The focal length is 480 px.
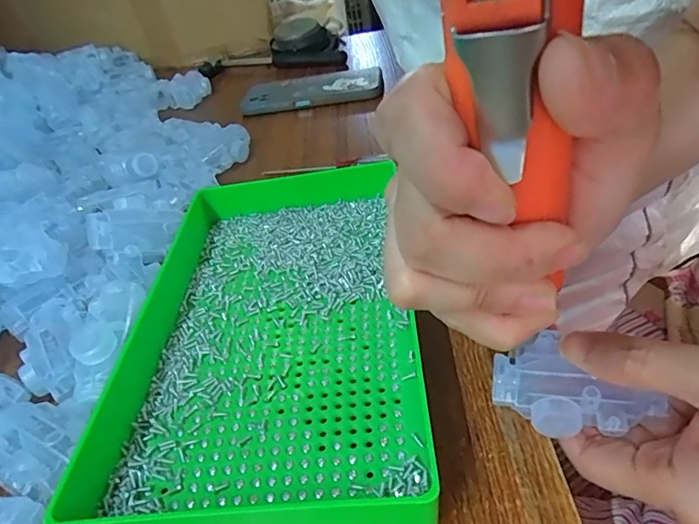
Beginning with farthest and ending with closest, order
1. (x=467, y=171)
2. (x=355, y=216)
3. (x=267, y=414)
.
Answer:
(x=355, y=216) → (x=267, y=414) → (x=467, y=171)

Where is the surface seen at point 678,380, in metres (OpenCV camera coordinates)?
(0.120, 0.044, 0.173)

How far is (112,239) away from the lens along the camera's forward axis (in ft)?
1.06

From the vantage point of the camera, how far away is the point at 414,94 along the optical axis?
130mm

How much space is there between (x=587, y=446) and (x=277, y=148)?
15.27 inches

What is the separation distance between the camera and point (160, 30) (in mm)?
780

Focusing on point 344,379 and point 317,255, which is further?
point 317,255

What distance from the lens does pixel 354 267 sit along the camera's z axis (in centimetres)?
30.2

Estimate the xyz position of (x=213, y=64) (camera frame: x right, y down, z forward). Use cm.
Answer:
(-18.8, -27.1, 69.1)

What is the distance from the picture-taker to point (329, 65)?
63.9 cm

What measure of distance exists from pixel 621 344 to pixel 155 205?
29.6cm

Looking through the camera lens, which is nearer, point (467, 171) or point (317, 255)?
point (467, 171)

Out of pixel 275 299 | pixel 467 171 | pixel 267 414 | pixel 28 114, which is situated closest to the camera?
pixel 467 171

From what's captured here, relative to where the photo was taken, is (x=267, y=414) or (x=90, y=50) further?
(x=90, y=50)

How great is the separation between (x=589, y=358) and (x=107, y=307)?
238 millimetres

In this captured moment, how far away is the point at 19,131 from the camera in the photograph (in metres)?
0.49

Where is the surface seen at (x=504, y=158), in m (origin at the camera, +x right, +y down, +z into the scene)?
(0.041, -0.027, 0.130)

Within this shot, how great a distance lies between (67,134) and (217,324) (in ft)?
1.23

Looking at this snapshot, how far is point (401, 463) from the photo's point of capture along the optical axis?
0.20 m

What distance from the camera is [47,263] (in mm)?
312

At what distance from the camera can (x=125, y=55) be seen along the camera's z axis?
2.342 feet

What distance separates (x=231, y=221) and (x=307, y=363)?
0.521ft

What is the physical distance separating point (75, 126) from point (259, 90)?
8.08 inches
